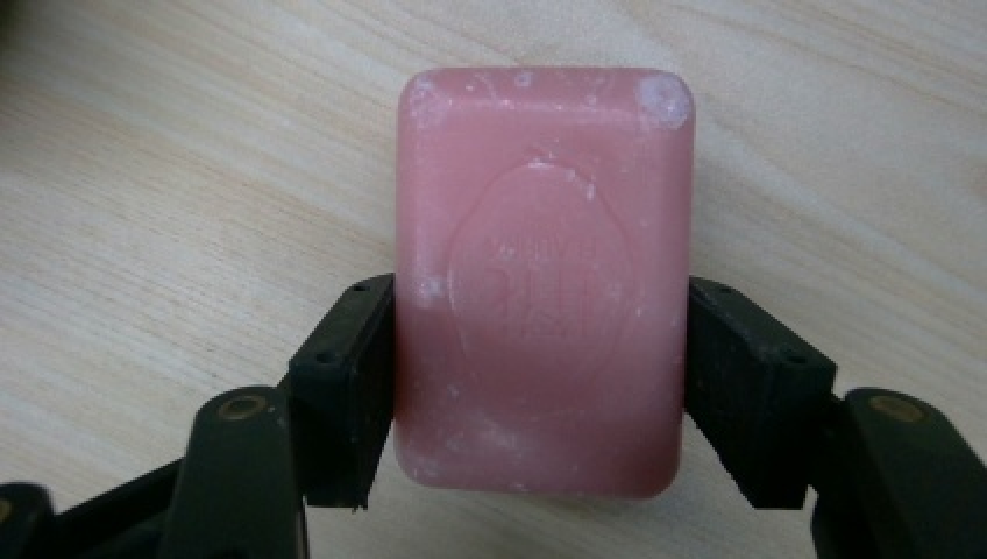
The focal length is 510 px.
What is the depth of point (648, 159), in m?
0.078
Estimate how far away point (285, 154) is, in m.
0.118
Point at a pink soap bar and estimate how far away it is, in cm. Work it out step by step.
Location: (545, 150)
Edge pixels: (540, 493), (546, 69)
Span in the image = √((546 − 540)² + (493 − 69)²) = 424 px
True span ≈ 6.9 cm
Depth = focal length × true span ÷ span in the image = 510 × 6.9 ÷ 424 = 8.3 cm
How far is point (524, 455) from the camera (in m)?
0.085
